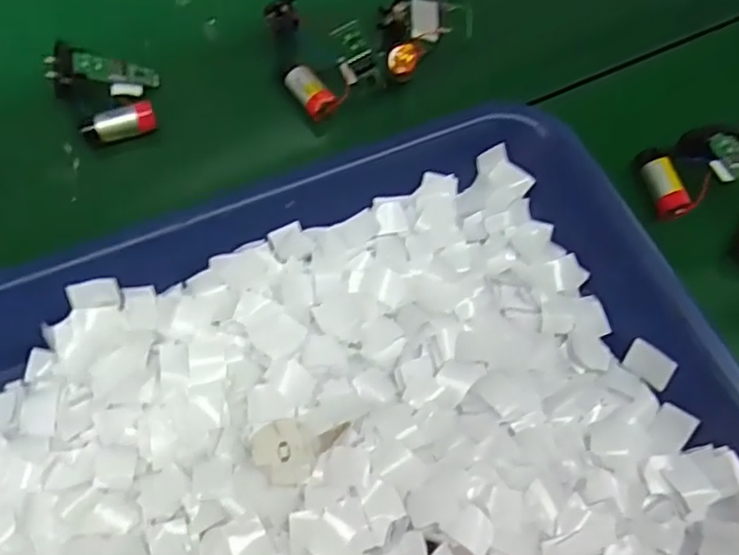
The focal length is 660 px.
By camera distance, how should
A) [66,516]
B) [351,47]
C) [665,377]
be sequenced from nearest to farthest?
[66,516], [665,377], [351,47]

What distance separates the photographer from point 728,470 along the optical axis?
26.8 centimetres

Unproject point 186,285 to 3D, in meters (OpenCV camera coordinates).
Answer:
(-0.083, 0.004, 0.299)

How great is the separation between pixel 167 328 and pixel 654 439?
21.5 centimetres

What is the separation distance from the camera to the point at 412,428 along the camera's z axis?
27.0 cm

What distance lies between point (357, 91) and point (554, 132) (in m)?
0.114

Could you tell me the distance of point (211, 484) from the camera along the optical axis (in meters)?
0.258

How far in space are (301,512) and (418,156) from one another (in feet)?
0.557

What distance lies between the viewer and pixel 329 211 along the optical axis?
312 millimetres

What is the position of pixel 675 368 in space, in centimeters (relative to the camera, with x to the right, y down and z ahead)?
(13.2, 3.9, 28.2)

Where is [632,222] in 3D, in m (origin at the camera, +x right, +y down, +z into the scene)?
(0.120, -0.025, 0.300)

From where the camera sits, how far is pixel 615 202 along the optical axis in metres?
0.305

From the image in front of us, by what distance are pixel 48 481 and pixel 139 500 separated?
3.6cm

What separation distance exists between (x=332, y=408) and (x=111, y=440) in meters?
0.090

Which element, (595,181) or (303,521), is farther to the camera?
(595,181)

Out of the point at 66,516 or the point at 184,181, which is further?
the point at 184,181

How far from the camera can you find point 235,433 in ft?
0.889

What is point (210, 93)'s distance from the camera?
36.8 cm

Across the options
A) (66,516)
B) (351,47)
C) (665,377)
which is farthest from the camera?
(351,47)

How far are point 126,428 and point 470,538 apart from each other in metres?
0.143

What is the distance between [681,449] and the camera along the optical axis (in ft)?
0.918

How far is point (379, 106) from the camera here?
1.235 ft

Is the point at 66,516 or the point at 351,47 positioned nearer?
the point at 66,516
